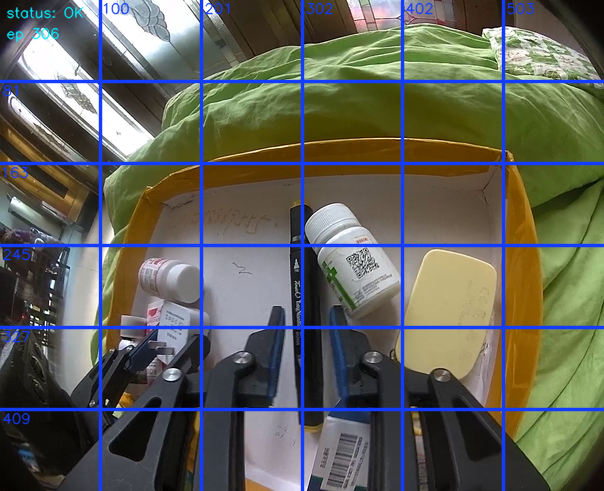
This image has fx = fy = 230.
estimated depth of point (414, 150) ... 10.9 cm
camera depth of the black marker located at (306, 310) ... 12.5 cm
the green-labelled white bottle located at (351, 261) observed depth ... 11.0 cm
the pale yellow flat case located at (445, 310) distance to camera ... 9.4 cm
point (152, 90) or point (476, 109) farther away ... point (152, 90)
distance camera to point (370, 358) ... 7.7 cm
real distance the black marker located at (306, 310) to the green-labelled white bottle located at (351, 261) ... 3.8 cm
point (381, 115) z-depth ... 12.3 cm
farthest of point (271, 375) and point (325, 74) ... point (325, 74)
